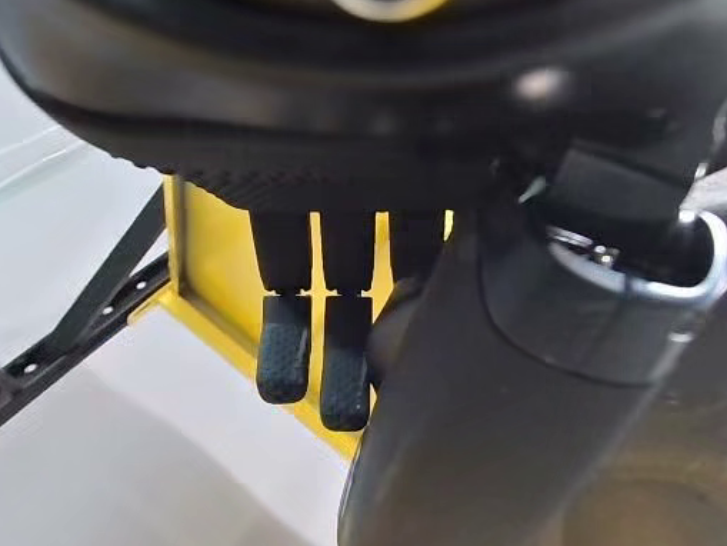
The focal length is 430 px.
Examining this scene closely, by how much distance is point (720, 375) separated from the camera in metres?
0.12

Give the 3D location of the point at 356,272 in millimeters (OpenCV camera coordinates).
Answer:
(-2, 0, 139)

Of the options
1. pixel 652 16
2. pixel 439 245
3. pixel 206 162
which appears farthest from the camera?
pixel 439 245

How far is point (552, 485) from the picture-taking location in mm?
63

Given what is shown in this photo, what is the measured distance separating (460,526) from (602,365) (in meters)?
0.04

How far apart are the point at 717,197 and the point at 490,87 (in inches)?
2.93

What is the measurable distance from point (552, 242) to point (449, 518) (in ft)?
0.17

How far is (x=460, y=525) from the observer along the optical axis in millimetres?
72

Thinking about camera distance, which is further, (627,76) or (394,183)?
(394,183)

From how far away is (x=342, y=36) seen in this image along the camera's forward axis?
50 mm

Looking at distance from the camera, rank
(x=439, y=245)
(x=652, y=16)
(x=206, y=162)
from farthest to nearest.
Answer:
(x=439, y=245) > (x=206, y=162) > (x=652, y=16)

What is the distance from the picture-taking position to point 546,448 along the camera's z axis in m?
0.06

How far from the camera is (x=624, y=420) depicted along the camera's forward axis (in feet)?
0.18

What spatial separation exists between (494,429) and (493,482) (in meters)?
0.01

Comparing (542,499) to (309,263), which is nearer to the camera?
(542,499)

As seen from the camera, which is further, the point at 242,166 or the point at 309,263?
the point at 309,263

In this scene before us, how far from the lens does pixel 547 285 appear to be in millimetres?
53

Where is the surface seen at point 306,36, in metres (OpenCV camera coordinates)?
(-0.006, -0.027, 0.051)

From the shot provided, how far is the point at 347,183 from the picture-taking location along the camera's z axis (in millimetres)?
74

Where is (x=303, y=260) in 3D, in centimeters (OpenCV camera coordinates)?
(-1.9, -0.4, 13.7)

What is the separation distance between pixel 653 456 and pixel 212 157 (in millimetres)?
148

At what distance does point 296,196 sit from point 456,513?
6.3cm

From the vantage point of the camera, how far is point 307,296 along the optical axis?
0.14m
